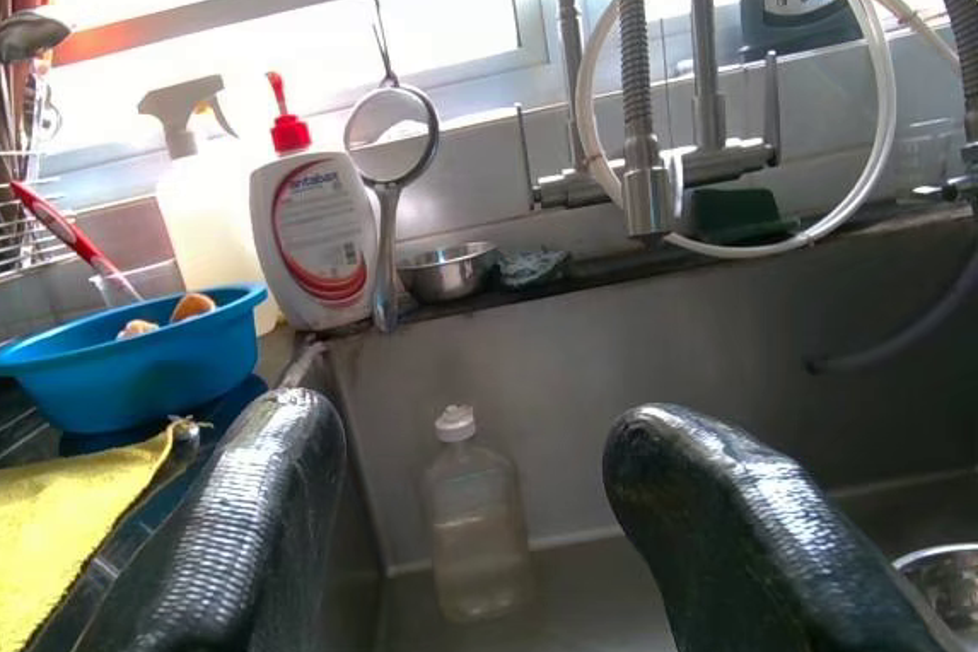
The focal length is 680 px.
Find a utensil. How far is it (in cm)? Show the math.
Position in the image: (391, 113)
Opposite edges: (392, 86), (392, 330)
Span in pixels = 330 − 86 = 244 px
True span ≈ 19.2 cm
Distance from the camera = focal length × true span ÷ span in pixels = 680 × 19.2 ÷ 244 = 53.5 cm
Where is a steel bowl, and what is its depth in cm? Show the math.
Position in the image: (441, 275)
Opposite edges: (404, 283), (494, 264)
Span in pixels = √((494 − 404)² + (283 − 264)²) = 92 px
True span ≈ 7.3 cm
Distance from the camera = focal length × true span ÷ span in pixels = 680 × 7.3 ÷ 92 = 54.0 cm
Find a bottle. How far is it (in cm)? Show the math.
Position in the image: (471, 490)
Opposite edges: (426, 519), (519, 504)
Span in pixels = √((519 − 426)² + (519 − 504)²) = 94 px
True span ≈ 7.4 cm
Distance from the camera = focal length × true span ÷ span in pixels = 680 × 7.4 ÷ 94 = 53.5 cm
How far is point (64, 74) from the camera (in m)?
0.61
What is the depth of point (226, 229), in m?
0.54
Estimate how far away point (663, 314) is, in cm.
53.6
